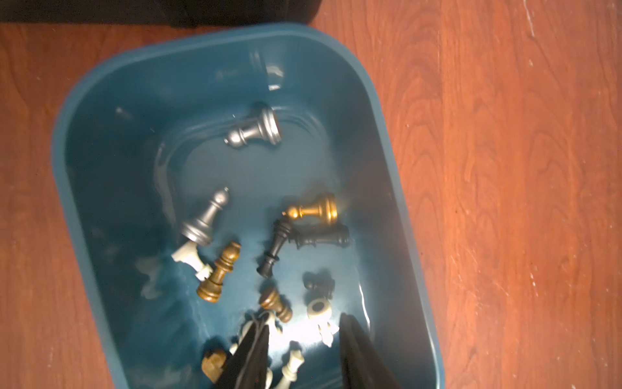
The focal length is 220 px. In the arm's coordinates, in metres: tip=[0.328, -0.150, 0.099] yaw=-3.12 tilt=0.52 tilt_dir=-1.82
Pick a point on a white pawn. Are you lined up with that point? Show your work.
White pawn: pixel (186, 254)
Spot straight below the gripper: (291, 267)
Offset right in the image ≈ -0.076 m
Offset up in the image ≈ 0.016 m
Image right, in the arm's axes = (cos(yaw), sin(yaw)) = (cos(-3.12), sin(-3.12)) = (-1.000, -0.022)
Image up, in the arm's axes = (-sin(yaw), cos(yaw)) = (0.022, -1.000)
Move = offset right × image right + offset up × image up = -0.076 × (-1.000, -0.022) + 0.016 × (0.022, -1.000) = (0.076, -0.014) m
Target = tip + move = (0.328, -0.150) + (0.076, -0.014) = (0.404, -0.164) m
Length of the move = √(0.076² + (-0.014)²) = 0.077 m
Lined up (within 0.02 m)? 0.077 ≥ 0.02, so no
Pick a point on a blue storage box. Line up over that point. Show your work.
Blue storage box: pixel (143, 159)
Spot straight below the gripper: (291, 267)
Offset right in the image ≈ -0.105 m
Offset up in the image ≈ 0.078 m
Image right, in the arm's axes = (cos(yaw), sin(yaw)) = (cos(-3.12), sin(-3.12)) = (-1.000, -0.022)
Image up, in the arm's axes = (-sin(yaw), cos(yaw)) = (0.022, -1.000)
Move = offset right × image right + offset up × image up = -0.105 × (-1.000, -0.022) + 0.078 × (0.022, -1.000) = (0.107, -0.076) m
Target = tip + move = (0.328, -0.150) + (0.107, -0.076) = (0.435, -0.226) m
Length of the move = √(0.107² + (-0.076)²) = 0.131 m
Lined up before moving (within 0.02 m)? 0.131 ≥ 0.02, so no
